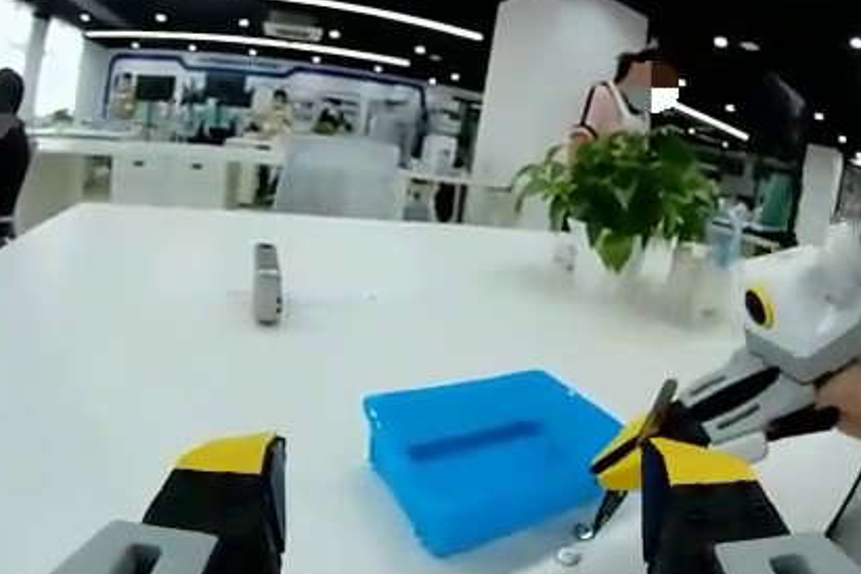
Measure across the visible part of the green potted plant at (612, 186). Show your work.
Real size ≈ 21.5 cm
Edges: (594, 140), (637, 249)
Size in the image = √((637 − 594)² + (249 − 140)²) = 117 px
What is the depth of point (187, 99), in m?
4.474
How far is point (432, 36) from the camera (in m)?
5.087
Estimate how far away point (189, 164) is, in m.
2.201
